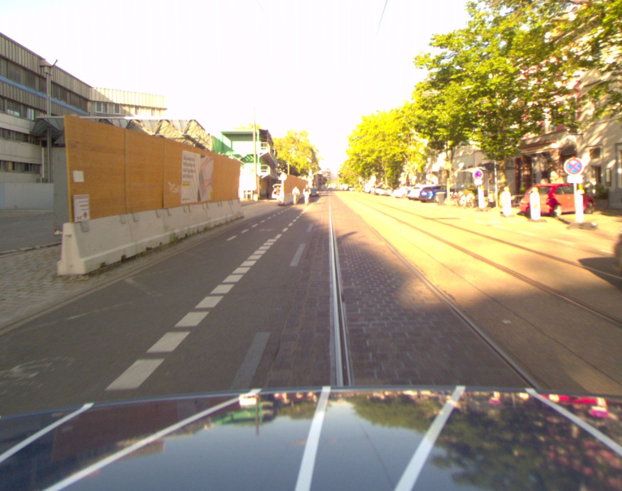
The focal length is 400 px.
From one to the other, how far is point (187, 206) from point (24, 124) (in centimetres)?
3773

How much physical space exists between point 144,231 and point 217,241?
3058mm

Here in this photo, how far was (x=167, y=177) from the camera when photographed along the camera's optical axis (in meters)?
11.6

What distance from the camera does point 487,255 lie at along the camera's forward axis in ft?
31.4

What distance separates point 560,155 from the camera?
966 inches

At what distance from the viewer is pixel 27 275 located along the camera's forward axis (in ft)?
27.5

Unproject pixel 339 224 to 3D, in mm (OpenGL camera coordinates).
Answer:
(1333, 984, -17715)

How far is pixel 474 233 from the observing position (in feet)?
45.7

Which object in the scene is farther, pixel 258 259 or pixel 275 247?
pixel 275 247

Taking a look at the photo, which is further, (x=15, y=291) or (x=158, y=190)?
(x=158, y=190)

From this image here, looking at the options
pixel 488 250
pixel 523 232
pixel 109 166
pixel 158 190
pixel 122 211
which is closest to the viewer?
pixel 109 166

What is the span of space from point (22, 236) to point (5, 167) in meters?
31.6

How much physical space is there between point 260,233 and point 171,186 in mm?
3853

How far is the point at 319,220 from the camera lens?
19.4 metres

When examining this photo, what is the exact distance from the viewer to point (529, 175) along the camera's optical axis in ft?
95.3

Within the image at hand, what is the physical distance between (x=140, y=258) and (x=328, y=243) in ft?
16.5

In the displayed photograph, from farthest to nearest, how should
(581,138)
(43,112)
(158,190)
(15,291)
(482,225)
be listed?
(43,112) → (581,138) → (482,225) → (158,190) → (15,291)

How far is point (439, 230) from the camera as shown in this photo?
1498 centimetres

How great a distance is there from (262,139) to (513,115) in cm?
3468

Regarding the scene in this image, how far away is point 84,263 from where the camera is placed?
7.84 meters

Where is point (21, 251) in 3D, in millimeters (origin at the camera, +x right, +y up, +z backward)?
(-7415, -96, -10667)

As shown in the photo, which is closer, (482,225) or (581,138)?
(482,225)

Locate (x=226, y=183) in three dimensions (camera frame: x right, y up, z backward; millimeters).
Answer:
(-3823, 2904, -18108)
